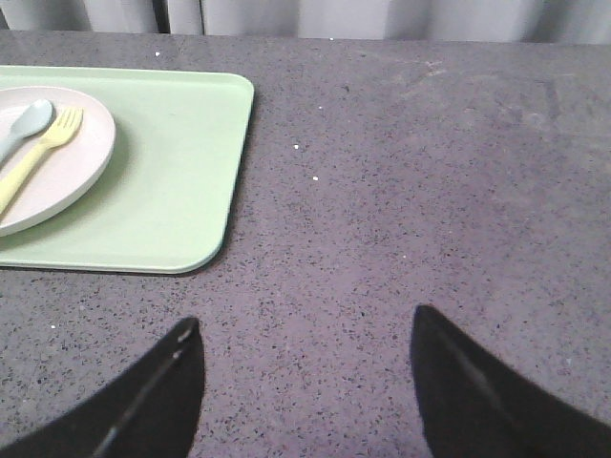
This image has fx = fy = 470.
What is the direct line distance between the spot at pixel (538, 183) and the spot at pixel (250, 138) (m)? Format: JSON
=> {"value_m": 0.269}
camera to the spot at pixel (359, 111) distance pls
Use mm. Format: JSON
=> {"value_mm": 493}
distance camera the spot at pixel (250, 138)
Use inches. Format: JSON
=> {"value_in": 18.2}
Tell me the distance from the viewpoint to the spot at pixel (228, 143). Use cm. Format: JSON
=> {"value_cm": 45.4}
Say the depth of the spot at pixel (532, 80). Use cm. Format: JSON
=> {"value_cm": 53.1}
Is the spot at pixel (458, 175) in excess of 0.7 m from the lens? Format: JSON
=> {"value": false}
